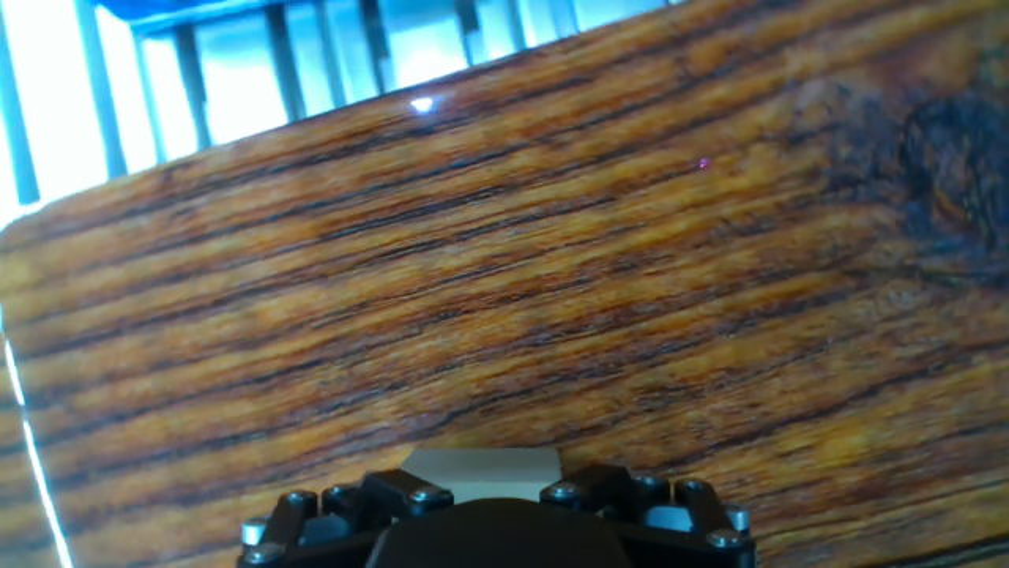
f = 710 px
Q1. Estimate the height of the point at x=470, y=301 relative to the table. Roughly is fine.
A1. 0 mm

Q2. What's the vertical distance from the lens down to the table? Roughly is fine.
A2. 297 mm

